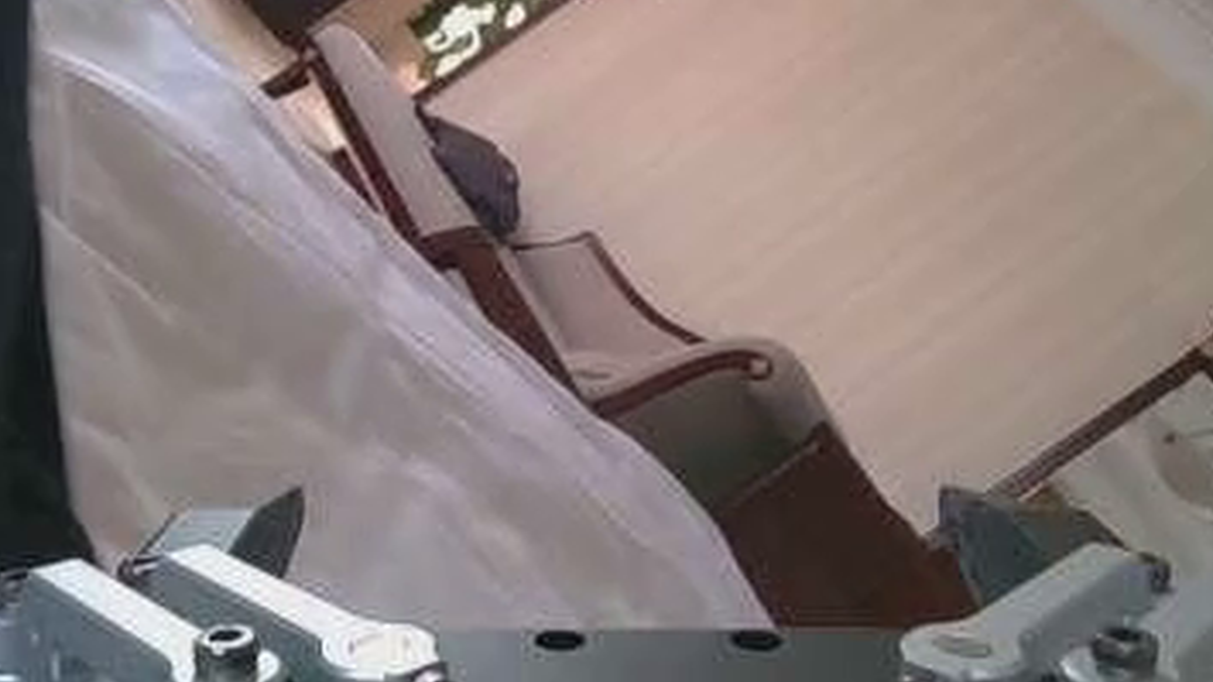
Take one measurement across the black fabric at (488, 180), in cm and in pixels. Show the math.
Real size ~ 42.1 cm
Edges: (442, 116), (520, 225)
Size in pixels = sqrt((520 - 442)**2 + (225 - 116)**2) = 134 px
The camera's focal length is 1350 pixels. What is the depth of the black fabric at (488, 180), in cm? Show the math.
Depth = focal length * real size / size in pixels = 1350 * 42.1 / 134 = 424.1 cm
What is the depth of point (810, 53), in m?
4.37
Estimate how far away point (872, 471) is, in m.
3.62
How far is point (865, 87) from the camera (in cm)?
423.2
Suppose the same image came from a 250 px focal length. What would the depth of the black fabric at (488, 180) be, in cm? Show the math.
Depth = focal length * real size / size in pixels = 250 * 42.1 / 134 = 78.5 cm
